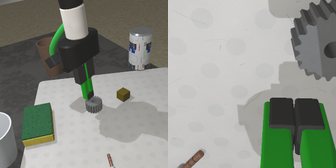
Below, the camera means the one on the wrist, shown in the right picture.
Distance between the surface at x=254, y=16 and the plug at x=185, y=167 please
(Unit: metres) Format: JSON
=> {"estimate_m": 0.153}
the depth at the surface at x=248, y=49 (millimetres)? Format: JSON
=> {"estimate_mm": 148}
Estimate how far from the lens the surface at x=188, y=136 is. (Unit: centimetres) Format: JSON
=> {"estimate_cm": 20.3}
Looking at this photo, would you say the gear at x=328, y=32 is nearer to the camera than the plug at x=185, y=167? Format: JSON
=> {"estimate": true}
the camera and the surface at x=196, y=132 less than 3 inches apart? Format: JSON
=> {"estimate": false}
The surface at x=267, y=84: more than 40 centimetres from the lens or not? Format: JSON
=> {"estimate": false}
